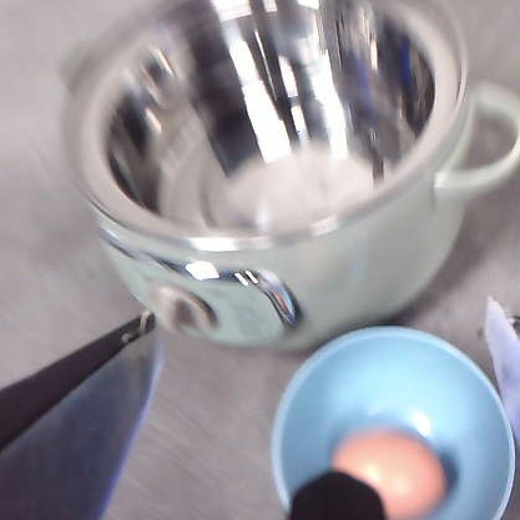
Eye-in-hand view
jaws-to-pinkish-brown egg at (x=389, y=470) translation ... right by 3.2 cm, down by 15.6 cm, forward by 11.1 cm
